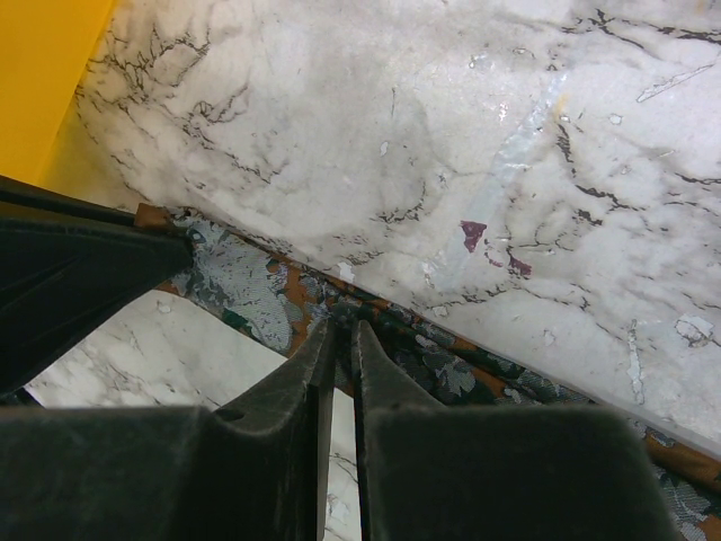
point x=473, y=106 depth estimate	13 centimetres
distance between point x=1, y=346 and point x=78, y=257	3 centimetres
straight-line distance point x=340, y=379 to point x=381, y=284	4 centimetres
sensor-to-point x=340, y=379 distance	15 centimetres
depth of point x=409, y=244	14 centimetres
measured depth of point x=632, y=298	12 centimetres
